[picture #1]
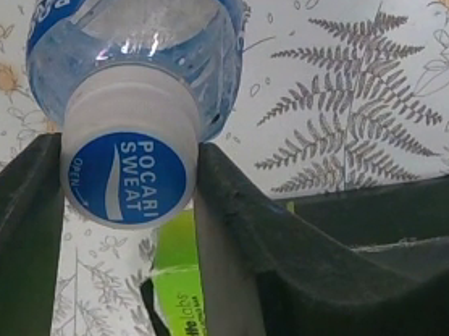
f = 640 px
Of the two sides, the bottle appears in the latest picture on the left.
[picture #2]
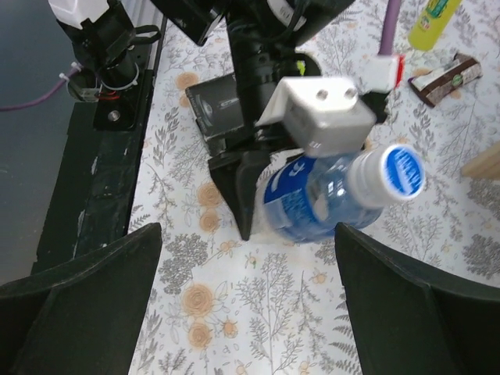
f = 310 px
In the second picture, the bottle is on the right.
